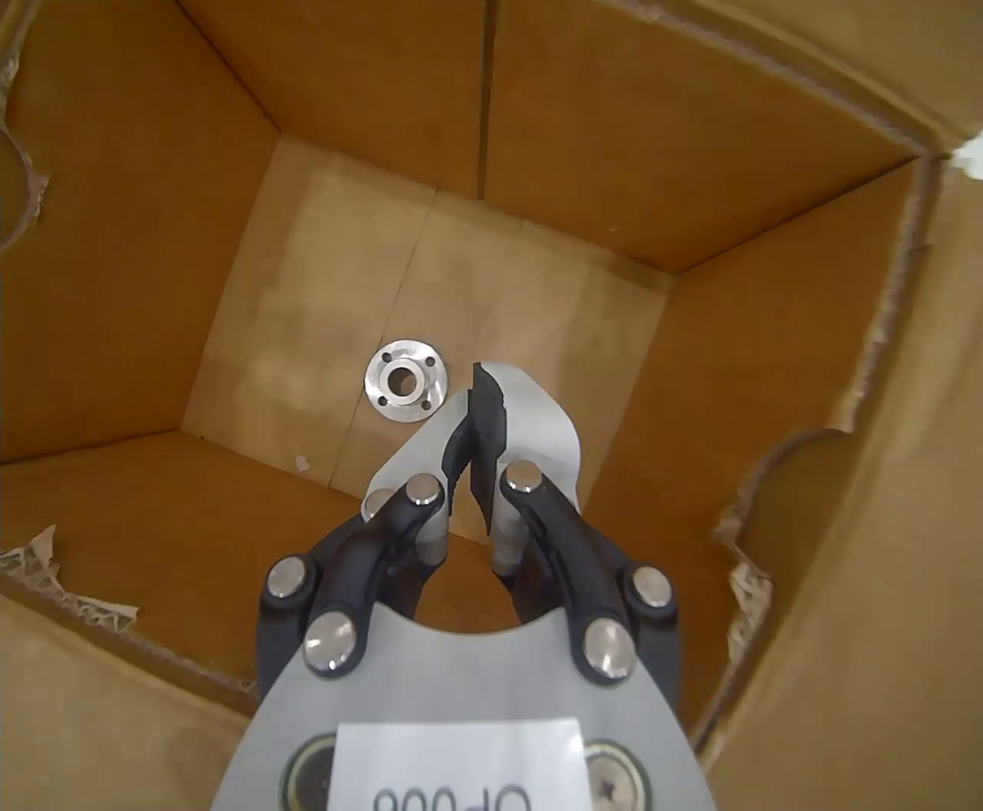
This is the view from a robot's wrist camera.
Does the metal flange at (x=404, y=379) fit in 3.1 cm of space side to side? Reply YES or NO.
NO

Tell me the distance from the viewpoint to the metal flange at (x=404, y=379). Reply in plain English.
The camera is 24.6 cm from the metal flange at (x=404, y=379).

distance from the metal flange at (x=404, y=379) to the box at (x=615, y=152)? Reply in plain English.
Best guess: 17.1 cm.

